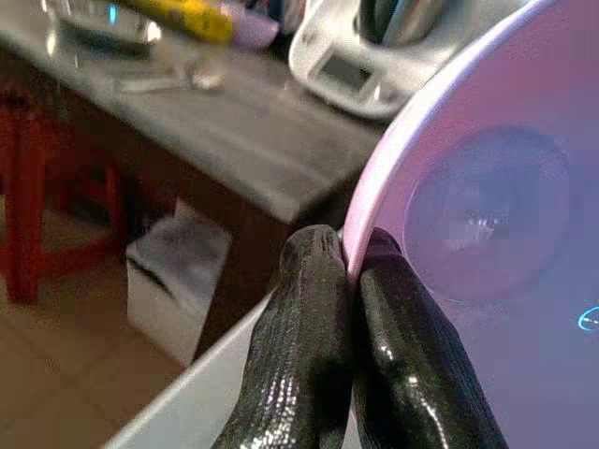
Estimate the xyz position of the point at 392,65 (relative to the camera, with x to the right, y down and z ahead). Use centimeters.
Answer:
(16.4, -28.1, 69.2)

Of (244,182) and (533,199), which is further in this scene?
(244,182)

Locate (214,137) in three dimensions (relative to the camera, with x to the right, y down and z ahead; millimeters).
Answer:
(-96, -90, 421)

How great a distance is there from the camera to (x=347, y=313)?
0.066 meters

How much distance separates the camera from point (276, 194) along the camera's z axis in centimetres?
36.8

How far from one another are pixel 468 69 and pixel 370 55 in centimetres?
70.3

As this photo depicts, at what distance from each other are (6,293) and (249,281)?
2.915 feet

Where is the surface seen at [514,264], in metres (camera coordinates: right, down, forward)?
(0.080, 0.017, 0.144)

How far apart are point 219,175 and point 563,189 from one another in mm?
304

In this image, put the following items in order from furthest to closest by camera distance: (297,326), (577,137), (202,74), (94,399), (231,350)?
(94,399)
(202,74)
(231,350)
(577,137)
(297,326)

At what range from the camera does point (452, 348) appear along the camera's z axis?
61mm

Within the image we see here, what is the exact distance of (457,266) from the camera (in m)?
0.140

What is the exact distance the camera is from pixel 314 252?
7.5cm

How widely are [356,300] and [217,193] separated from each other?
34.1 centimetres

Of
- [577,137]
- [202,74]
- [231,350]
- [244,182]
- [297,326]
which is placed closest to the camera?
[297,326]

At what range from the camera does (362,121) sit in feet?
2.362

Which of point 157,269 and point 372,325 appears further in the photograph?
point 157,269

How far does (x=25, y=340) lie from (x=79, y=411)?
22.3cm

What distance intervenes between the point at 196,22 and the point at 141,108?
431 millimetres

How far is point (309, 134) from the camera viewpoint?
0.549 meters

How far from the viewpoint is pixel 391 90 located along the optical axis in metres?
0.674

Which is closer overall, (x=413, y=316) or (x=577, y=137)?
(x=413, y=316)

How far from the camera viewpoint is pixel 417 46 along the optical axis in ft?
2.315
